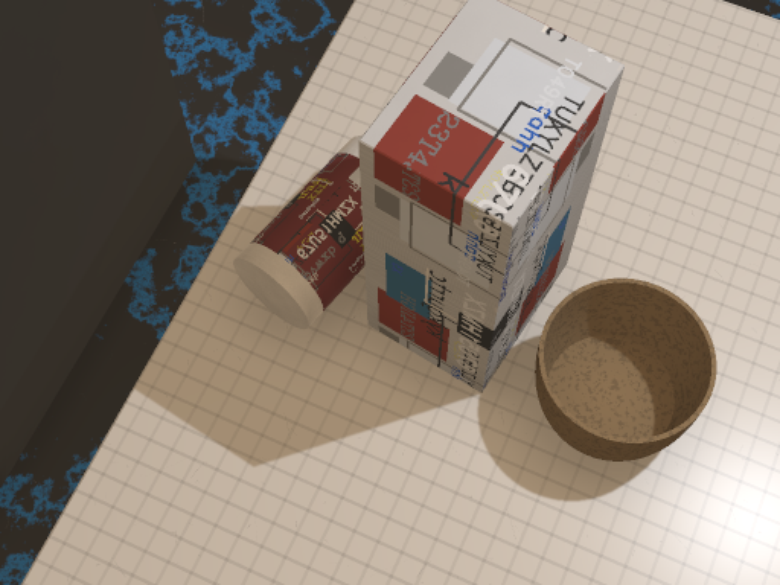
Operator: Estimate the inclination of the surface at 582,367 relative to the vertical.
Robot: 90°
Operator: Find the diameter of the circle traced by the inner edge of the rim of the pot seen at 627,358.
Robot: 106 millimetres
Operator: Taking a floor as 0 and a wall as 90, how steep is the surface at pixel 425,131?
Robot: 0°
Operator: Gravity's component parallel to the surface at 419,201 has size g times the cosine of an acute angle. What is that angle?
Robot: 0°
